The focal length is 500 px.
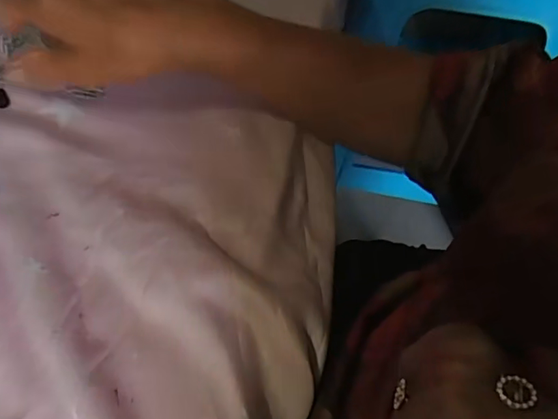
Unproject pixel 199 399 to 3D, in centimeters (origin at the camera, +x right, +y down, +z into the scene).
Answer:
(-4.2, 10.1, 26.1)

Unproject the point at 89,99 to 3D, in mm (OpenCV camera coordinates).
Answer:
(-140, -81, 370)

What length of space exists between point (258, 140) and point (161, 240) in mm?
107

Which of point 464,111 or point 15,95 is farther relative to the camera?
point 15,95

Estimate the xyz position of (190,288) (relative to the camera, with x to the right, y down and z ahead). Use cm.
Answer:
(-5.1, 4.5, 28.3)

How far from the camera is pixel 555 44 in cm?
62.2

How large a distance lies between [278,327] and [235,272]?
1.58 inches

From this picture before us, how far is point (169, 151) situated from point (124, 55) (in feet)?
0.229

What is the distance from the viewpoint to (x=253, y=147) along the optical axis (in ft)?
1.177

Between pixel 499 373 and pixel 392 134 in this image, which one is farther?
pixel 392 134

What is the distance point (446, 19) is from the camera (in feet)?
2.130

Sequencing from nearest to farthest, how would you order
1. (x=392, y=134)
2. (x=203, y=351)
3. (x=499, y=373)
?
(x=499, y=373)
(x=203, y=351)
(x=392, y=134)

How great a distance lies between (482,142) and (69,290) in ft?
0.864

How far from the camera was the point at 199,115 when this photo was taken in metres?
0.373

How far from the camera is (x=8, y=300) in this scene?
27.9 centimetres

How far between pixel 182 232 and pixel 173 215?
0.63 inches

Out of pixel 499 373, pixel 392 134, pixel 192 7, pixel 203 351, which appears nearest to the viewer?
pixel 499 373

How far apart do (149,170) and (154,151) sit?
0.016m

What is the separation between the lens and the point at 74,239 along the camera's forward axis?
30.7cm

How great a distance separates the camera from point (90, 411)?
0.783 feet

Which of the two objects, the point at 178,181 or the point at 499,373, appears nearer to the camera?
the point at 499,373

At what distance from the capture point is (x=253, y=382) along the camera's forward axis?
272mm

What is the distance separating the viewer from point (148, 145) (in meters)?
0.354
